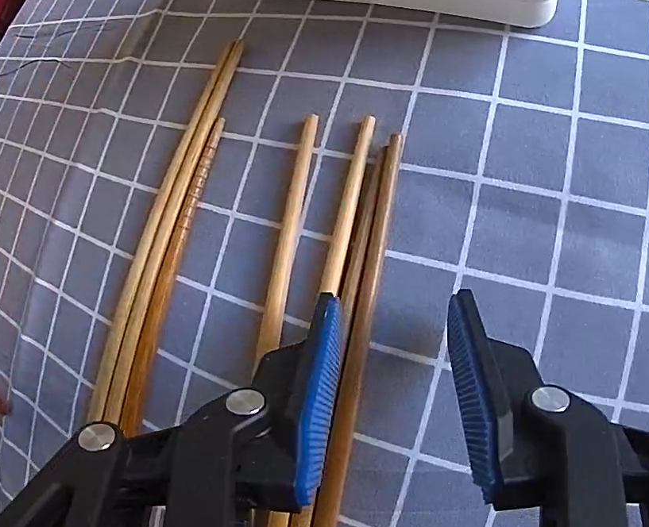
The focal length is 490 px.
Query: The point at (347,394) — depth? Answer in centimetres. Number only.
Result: 13.9
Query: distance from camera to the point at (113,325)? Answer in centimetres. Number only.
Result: 17.3
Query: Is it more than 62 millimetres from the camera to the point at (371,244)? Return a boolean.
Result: True
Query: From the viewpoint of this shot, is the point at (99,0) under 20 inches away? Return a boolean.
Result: True
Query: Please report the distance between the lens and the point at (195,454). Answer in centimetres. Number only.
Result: 7.2
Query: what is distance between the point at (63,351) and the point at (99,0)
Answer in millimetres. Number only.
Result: 196
